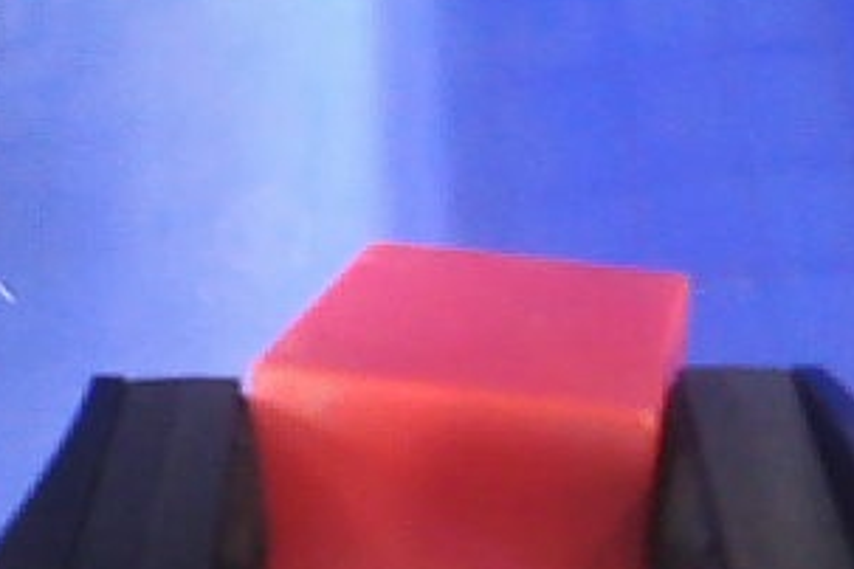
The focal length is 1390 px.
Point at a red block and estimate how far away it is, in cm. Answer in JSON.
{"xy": [460, 407], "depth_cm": 10.4}
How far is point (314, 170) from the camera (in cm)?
37.1
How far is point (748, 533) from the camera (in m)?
0.092
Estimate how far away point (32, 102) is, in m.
0.394
